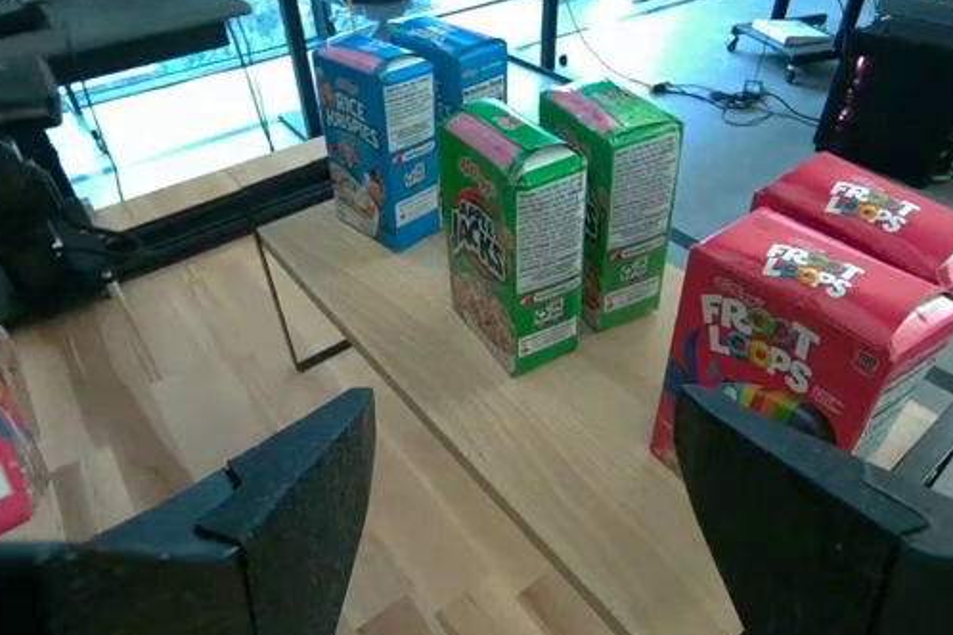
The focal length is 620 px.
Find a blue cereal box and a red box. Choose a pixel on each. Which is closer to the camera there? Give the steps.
Blue cereal box: pixel (374, 77), depth ≈ 35.6 cm
Red box: pixel (909, 230), depth ≈ 21.0 cm
Comparison: 21.0 < 35.6
Answer: red box
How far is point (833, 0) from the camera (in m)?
3.727
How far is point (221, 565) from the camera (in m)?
0.056
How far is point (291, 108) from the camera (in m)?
3.026
